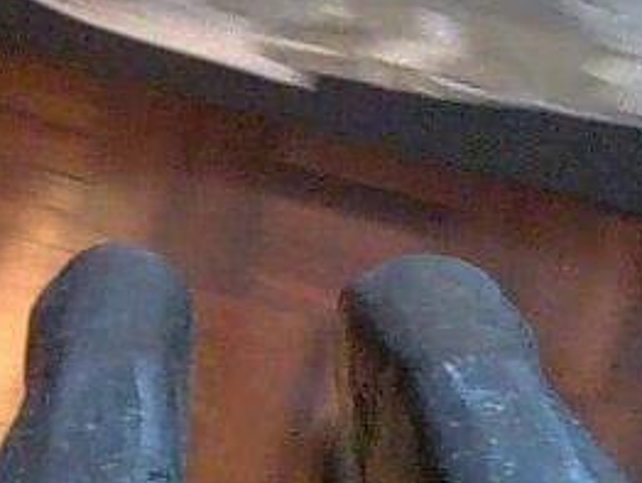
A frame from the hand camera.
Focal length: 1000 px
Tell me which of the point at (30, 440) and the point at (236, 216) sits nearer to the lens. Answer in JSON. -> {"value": "point at (30, 440)"}
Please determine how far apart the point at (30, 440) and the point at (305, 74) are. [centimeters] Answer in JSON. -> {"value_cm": 45.0}
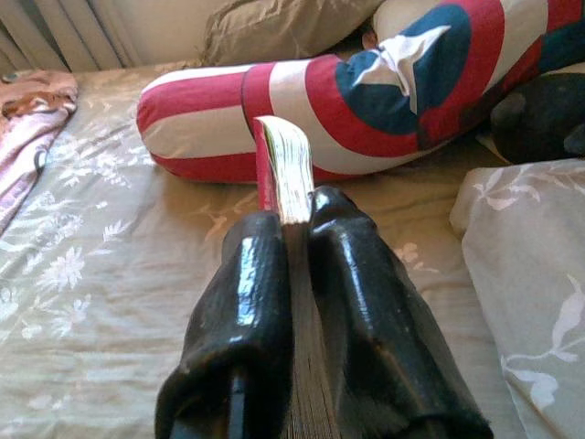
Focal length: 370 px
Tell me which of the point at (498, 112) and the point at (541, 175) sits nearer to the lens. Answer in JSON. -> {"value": "point at (541, 175)"}
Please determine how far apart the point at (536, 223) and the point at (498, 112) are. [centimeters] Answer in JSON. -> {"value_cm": 20.2}
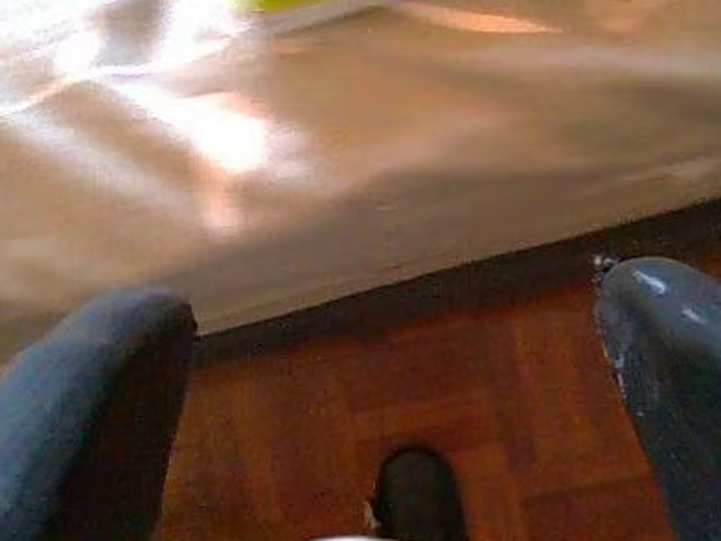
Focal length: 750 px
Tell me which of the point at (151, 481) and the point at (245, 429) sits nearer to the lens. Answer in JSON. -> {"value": "point at (151, 481)"}
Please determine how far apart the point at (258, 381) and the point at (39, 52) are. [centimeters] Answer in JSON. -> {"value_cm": 51.2}
